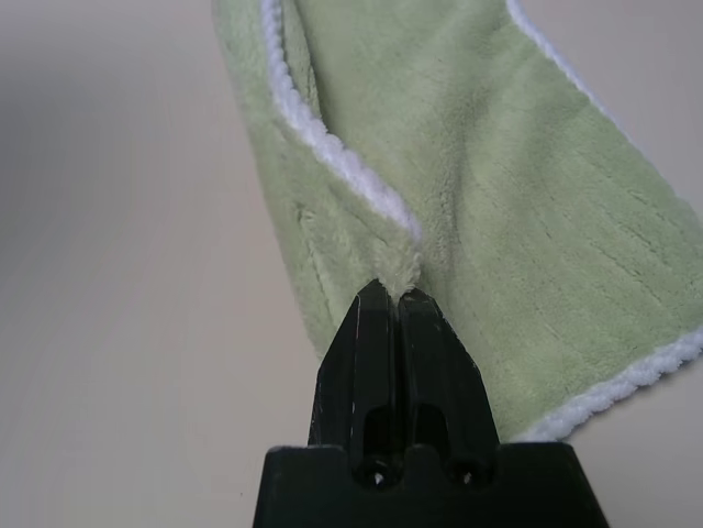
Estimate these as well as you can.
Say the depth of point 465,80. 204 mm.
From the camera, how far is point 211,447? 150 mm.
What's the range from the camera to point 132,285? 177 mm.
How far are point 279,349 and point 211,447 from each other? 41 mm.
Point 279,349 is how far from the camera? 166 mm.
